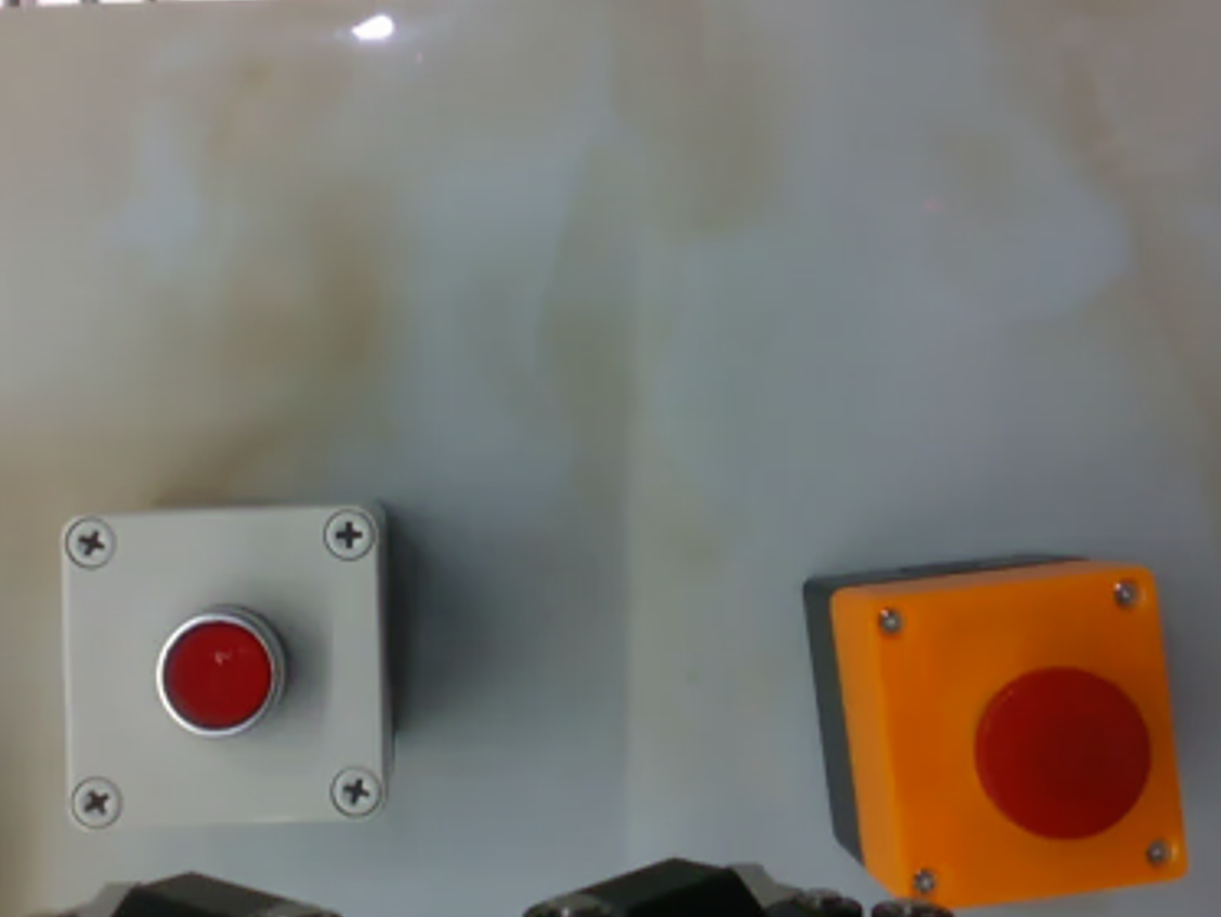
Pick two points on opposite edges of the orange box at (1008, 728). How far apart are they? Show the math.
Actual size ≈ 8.7 cm
Edges: (823, 751), (1166, 710)
Size in pixels = √((1166 - 823)² + (751 - 710)²) = 345 px
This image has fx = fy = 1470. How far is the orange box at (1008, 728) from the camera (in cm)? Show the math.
Distance = focal length × actual size / size in pixels = 1470 × 8.7 / 345 = 37.1 cm
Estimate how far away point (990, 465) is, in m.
0.43
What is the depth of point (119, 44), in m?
0.42
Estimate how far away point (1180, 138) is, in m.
0.43
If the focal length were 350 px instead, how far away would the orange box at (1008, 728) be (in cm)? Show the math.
Distance = focal length × actual size / size in pixels = 350 × 8.7 / 345 = 8.8 cm
